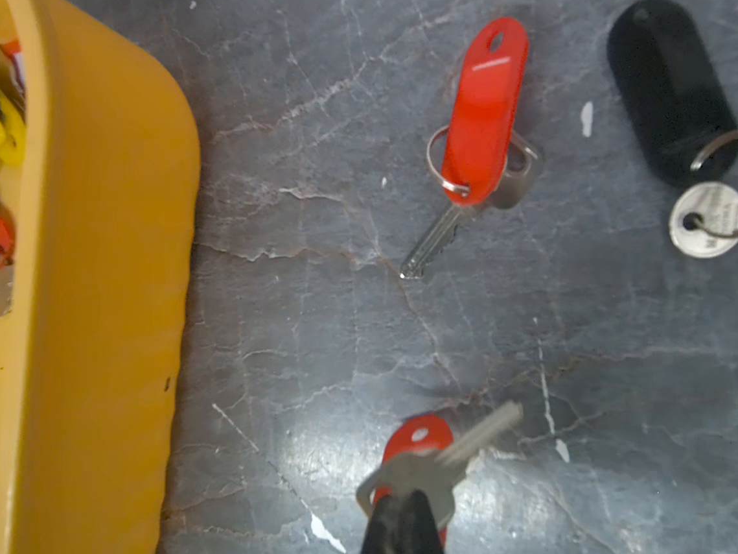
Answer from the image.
distance from camera to point (268, 61)? Answer: 15.3 cm
From where this photo was taken, how far away is point (662, 120)? Answer: 10.7 cm
Give me the direct distance from point (181, 468) to the round-headed black-tagged key at (665, 90). Answer: 19.9 cm
Find the distance between the round-headed black-tagged key at (665, 90) and the camera. Answer: 10.6 cm
Tell me the distance from the viewpoint to point (71, 323). Answer: 11.5 cm
point (181, 468) further from lens than point (520, 59)
(Y/N) Answer: Y
